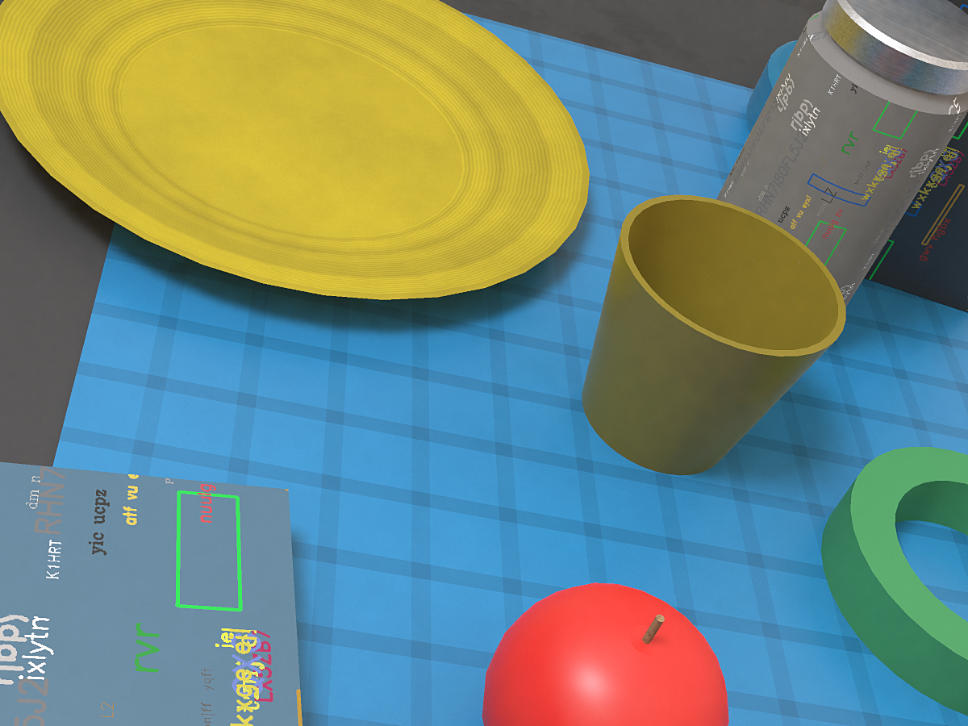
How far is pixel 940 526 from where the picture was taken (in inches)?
22.56

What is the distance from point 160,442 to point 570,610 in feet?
0.524

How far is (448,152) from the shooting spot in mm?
652

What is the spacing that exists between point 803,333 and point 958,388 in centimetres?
14.5

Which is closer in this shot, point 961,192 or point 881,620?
point 881,620

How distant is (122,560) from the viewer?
1.355 feet

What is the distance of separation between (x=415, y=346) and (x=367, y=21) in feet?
0.720

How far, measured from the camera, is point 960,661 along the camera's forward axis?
48.9 centimetres

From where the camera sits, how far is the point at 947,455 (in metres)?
0.568

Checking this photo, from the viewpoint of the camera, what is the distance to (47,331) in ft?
1.650

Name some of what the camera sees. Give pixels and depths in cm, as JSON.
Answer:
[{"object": "plate", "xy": [300, 137], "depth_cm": 62.6}, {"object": "cup", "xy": [683, 369], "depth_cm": 50.1}]

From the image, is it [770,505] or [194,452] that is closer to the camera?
[194,452]

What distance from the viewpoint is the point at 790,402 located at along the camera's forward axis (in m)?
0.602

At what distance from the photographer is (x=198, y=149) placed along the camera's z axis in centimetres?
59.7

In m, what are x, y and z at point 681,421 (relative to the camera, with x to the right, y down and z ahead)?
(0.071, 0.021, 0.521)

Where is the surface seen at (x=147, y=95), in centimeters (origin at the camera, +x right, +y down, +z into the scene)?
(-14.4, -11.4, 61.4)

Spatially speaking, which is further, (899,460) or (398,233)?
(398,233)

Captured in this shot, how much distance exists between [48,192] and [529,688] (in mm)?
290
